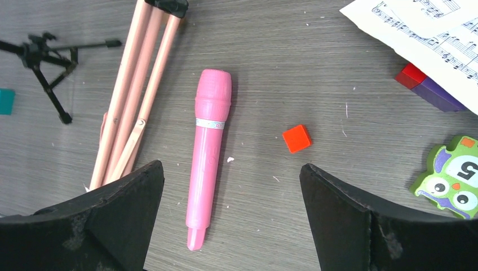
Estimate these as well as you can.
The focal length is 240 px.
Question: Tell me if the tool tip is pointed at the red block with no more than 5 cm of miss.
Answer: No.

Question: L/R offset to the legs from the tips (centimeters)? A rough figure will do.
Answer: Left by 13 cm.

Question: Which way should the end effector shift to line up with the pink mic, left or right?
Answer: Left.

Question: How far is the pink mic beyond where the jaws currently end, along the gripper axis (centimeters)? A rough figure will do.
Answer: Approx. 10 cm.

